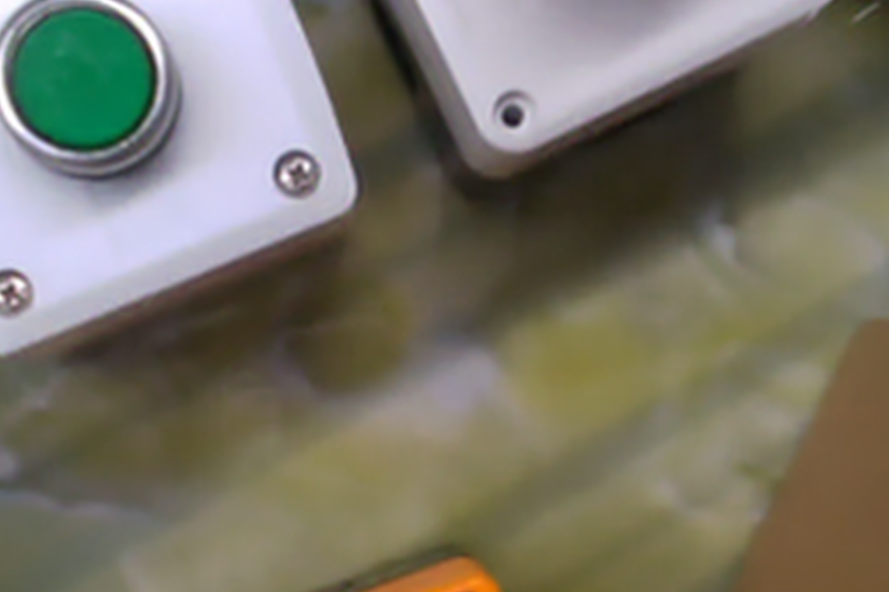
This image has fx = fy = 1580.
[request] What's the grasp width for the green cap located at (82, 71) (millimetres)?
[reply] 23
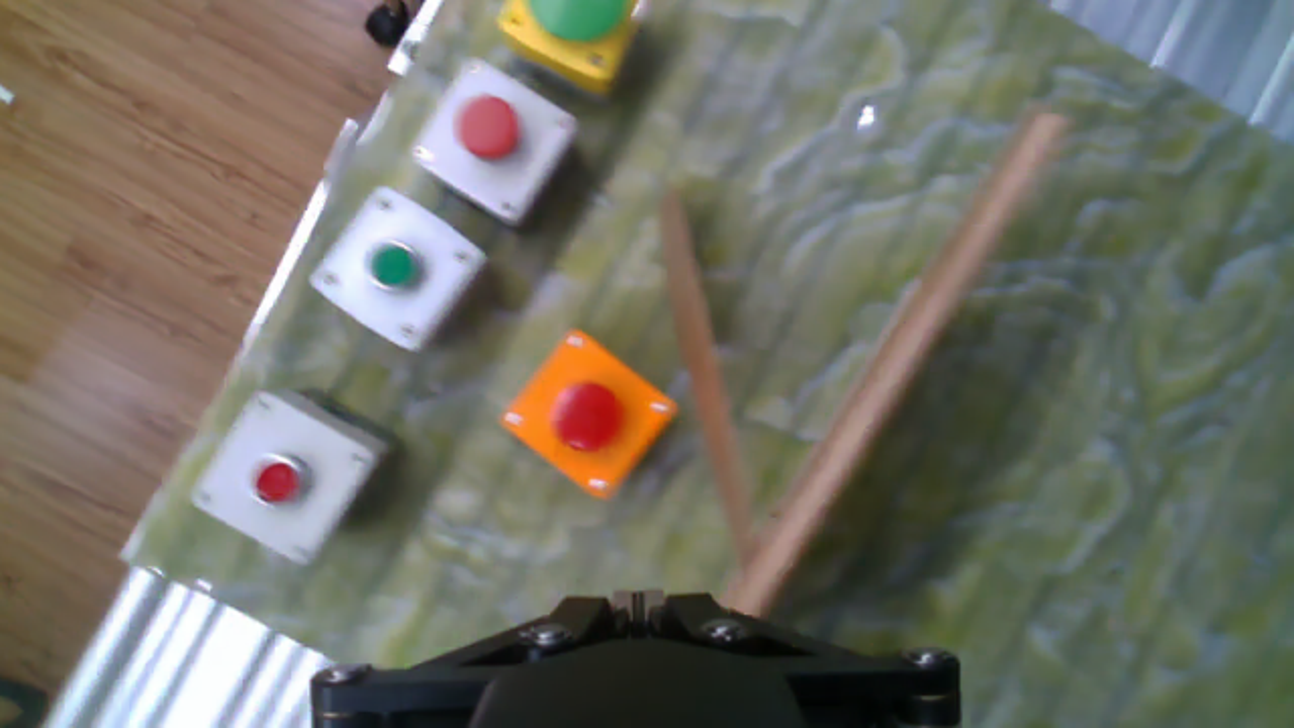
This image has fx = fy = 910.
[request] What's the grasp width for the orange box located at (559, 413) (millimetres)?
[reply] 79
